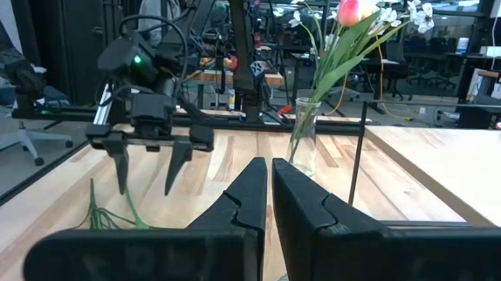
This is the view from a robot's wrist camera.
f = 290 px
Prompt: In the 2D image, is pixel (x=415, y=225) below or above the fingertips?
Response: below

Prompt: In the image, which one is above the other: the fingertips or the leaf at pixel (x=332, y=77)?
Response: the leaf at pixel (x=332, y=77)

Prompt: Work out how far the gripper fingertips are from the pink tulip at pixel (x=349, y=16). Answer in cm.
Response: 36 cm

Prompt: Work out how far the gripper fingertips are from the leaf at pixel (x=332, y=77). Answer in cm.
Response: 38 cm

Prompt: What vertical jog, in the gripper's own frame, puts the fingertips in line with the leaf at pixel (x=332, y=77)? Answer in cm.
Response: down by 4 cm

